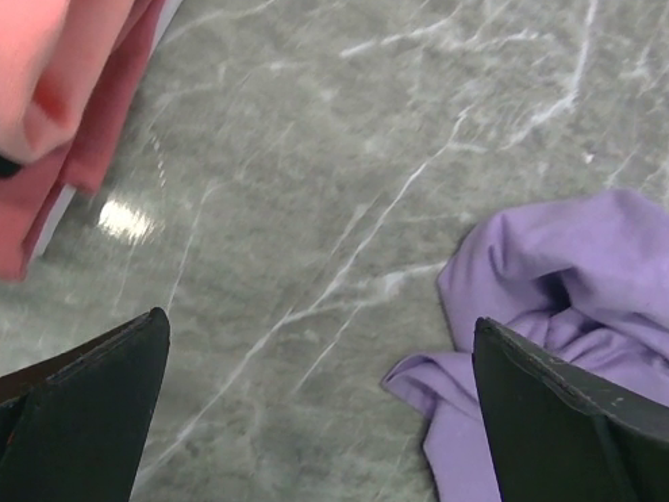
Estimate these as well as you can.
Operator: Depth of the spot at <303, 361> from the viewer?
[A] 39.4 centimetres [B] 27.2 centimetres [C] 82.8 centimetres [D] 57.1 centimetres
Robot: B
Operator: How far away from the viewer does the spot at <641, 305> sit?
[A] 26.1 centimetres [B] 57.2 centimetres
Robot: A
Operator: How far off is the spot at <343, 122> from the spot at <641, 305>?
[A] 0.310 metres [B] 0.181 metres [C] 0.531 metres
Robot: B
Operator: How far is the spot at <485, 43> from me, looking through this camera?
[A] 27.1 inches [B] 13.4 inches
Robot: B
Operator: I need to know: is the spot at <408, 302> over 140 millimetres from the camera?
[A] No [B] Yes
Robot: B
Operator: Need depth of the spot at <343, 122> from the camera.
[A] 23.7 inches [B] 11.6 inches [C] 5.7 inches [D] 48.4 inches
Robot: B
